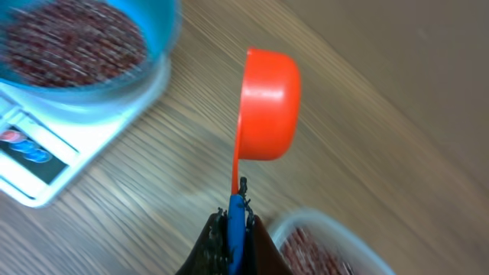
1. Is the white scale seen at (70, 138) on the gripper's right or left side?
left
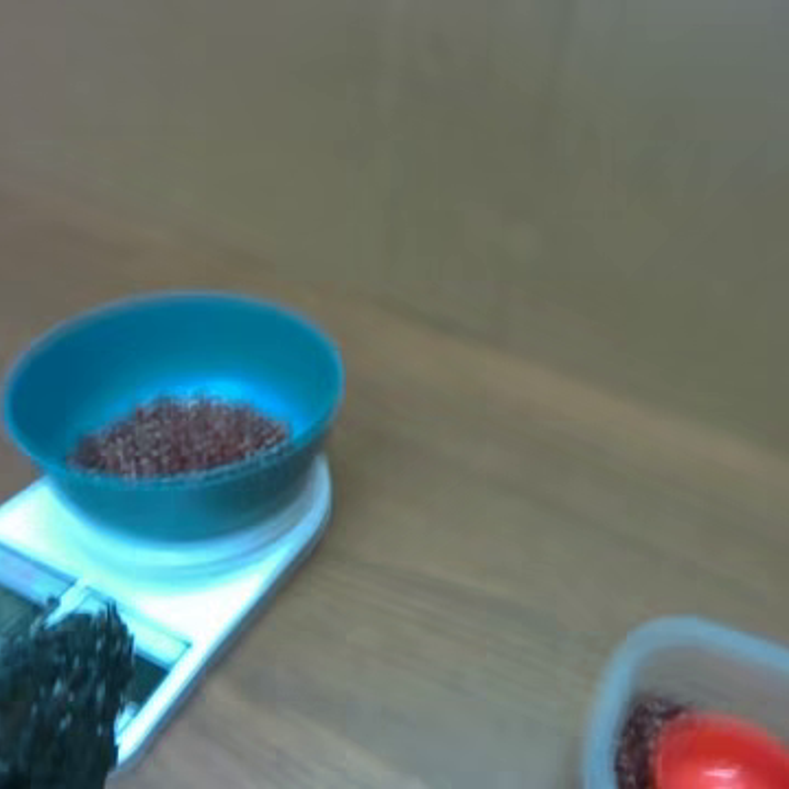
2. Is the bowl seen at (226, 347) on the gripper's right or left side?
left
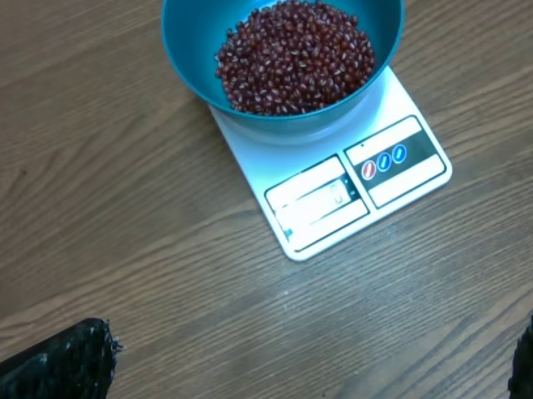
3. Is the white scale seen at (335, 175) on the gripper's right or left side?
right
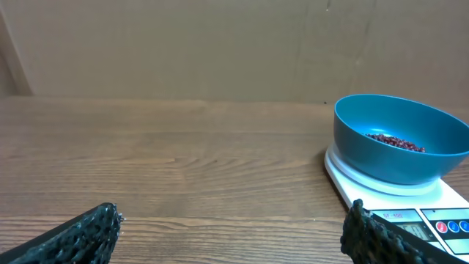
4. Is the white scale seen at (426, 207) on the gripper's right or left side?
right
